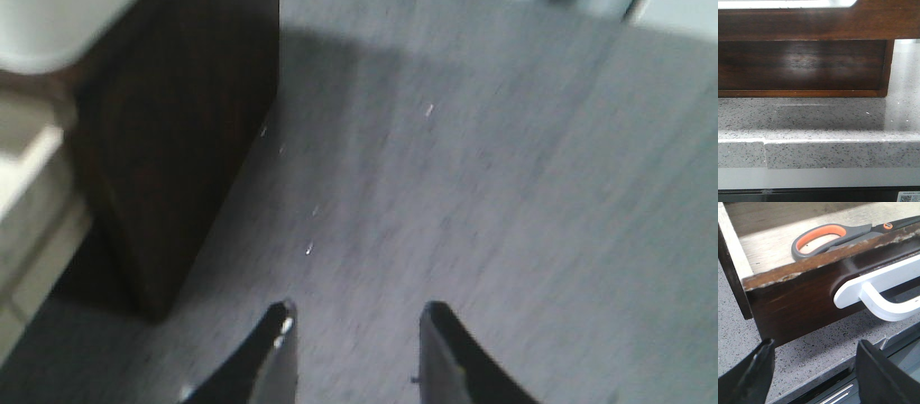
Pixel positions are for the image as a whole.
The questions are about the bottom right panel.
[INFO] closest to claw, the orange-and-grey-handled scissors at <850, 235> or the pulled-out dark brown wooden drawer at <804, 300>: pulled-out dark brown wooden drawer
